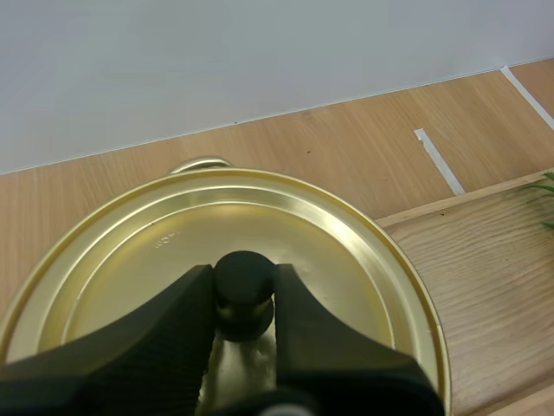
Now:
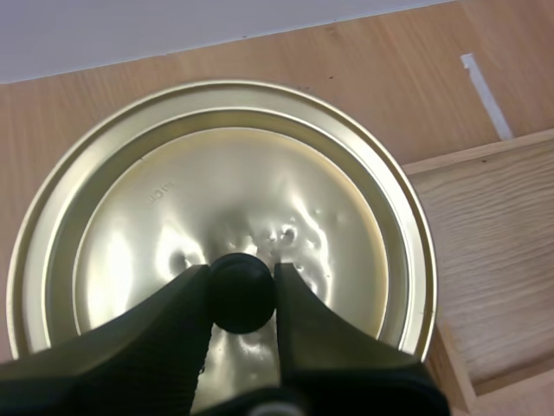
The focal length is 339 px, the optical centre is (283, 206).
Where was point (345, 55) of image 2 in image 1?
[319, 134]
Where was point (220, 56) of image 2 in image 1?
[215, 139]
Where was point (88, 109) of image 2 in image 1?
[103, 185]
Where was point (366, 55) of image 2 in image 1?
[336, 133]
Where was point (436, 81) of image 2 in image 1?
[396, 151]
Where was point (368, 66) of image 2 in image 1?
[338, 142]
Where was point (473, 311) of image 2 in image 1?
[449, 347]
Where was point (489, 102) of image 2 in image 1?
[442, 166]
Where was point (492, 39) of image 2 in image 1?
[438, 117]
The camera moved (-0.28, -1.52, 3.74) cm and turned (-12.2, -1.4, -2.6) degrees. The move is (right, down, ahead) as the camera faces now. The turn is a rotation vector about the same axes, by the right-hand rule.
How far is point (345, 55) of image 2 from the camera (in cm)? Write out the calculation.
Same point in image 1: (319, 134)
Lens distortion: small
Corrected for the turn = (319, 134) rotated by (12.2, 1.4, 2.6) degrees = (336, 55)
Shift in x = 336 - 345 = -9 px, too small to triangulate
Depth ≈ 29.0 cm
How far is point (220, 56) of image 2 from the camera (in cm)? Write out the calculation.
Same point in image 1: (215, 139)
Lens distortion: small
Corrected for the turn = (215, 139) rotated by (12.2, 1.4, 2.6) degrees = (224, 57)
Shift in x = 224 - 220 = 4 px, too small to triangulate
Depth ≈ 27.9 cm
